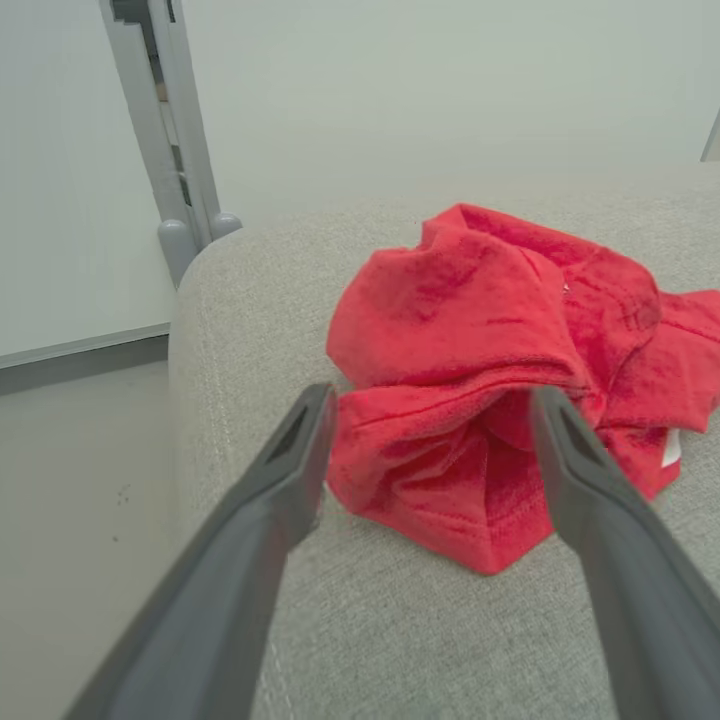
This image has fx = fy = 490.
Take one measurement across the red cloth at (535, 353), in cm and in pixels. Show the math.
True span ≈ 13.6 cm
Edges: (456, 559), (580, 239)
Span in pixels = √((580 - 456)² + (559 - 239)²) = 343 px
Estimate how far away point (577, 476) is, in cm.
8.2
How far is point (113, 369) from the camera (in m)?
0.770
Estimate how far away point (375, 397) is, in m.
0.169
